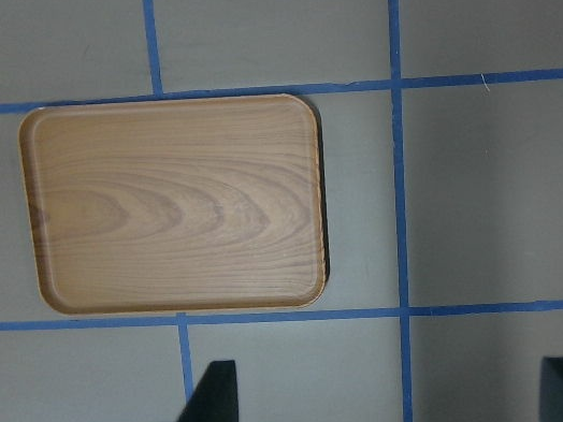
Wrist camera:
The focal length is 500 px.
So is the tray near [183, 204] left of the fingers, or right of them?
left
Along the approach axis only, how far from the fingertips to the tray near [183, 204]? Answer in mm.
367
